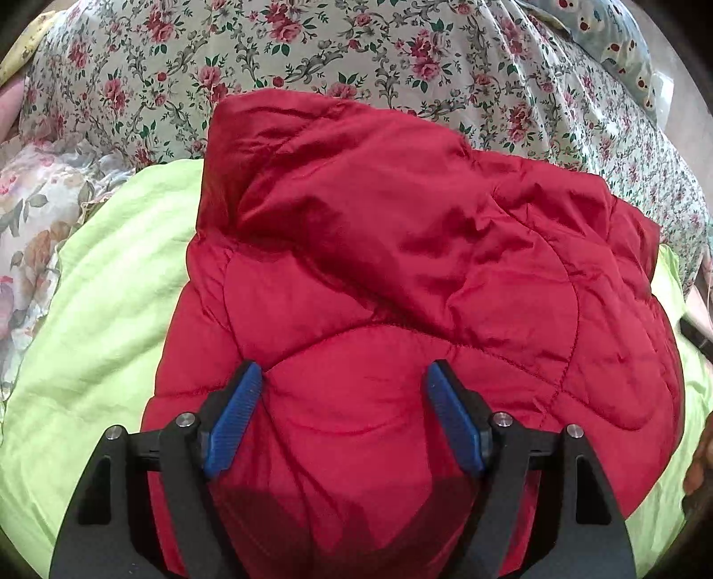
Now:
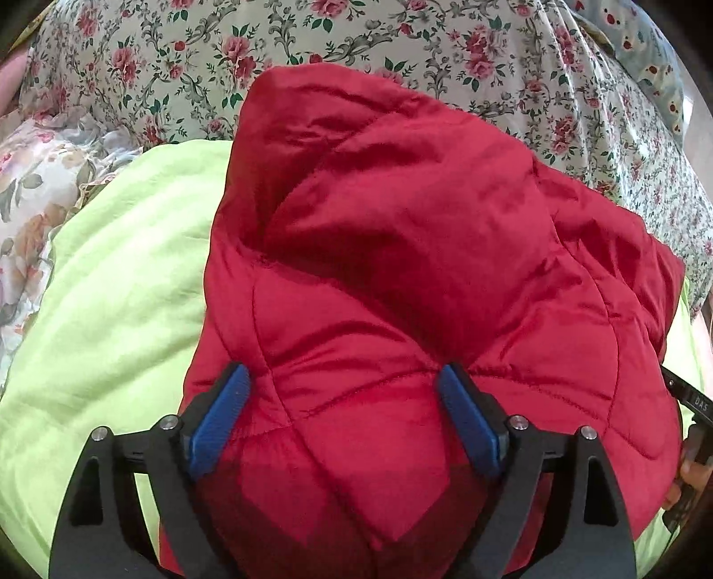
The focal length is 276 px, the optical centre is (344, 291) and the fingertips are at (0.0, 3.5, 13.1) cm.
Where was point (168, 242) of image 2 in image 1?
[159, 247]
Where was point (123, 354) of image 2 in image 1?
[121, 342]
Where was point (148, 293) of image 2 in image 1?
[142, 291]
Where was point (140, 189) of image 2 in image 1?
[134, 206]
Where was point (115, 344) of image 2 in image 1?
[113, 334]
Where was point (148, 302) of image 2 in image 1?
[142, 297]
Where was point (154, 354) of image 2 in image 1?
[148, 340]
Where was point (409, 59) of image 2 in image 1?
[359, 71]
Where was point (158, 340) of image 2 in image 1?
[151, 328]
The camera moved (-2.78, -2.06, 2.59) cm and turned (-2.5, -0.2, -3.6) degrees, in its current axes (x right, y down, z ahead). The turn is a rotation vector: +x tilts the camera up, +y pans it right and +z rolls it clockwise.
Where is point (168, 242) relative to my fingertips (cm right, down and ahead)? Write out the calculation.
Match in image 1: (159, 247)
Lens distortion: too large to triangulate
Depth ≈ 17.6 cm
Right of the camera ≈ -13.3 cm
Down from the camera ≈ -3.7 cm
Offset = (right, down, depth) - fingertips = (-13.3, -3.7, 17.6) - (0.0, 3.5, 13.1) = (-13.3, -7.2, 4.5) cm
Between the fingers? no
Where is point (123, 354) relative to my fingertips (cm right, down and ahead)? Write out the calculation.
Match in image 1: (121, 342)
Lens distortion: too large to triangulate
Depth ≈ 13.9 cm
Right of the camera ≈ -15.0 cm
Down from the camera ≈ 4.3 cm
Offset = (right, down, depth) - fingertips = (-15.0, 4.3, 13.9) - (0.0, 3.5, 13.1) = (-15.0, 0.8, 0.8) cm
Between the fingers? no
